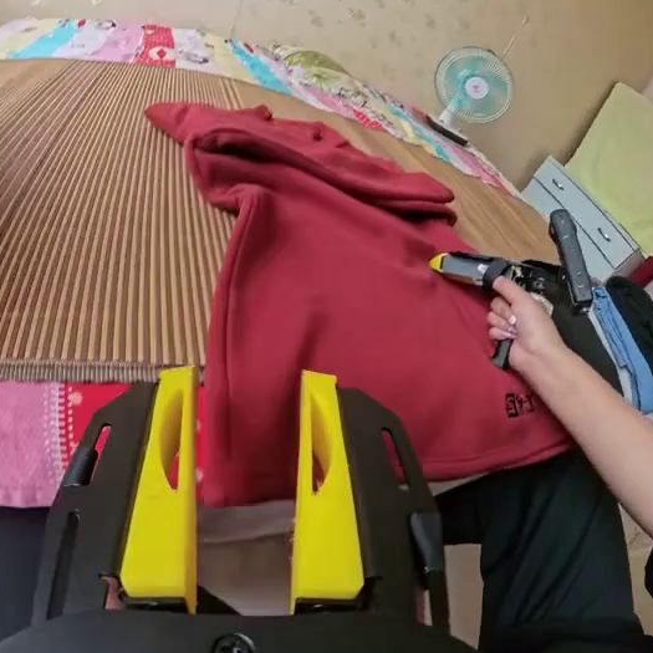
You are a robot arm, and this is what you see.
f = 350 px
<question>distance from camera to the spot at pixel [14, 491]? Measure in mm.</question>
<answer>around 150 mm</answer>
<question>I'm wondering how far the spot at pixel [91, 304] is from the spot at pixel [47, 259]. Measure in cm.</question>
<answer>around 7.5 cm</answer>
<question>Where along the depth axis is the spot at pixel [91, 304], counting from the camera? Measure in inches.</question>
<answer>around 9.3 in</answer>
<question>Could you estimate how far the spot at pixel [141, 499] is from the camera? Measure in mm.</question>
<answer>around 65 mm</answer>
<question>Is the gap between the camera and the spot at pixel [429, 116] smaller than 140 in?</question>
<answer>yes</answer>
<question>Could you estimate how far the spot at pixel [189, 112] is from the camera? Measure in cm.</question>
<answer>around 46.2 cm</answer>
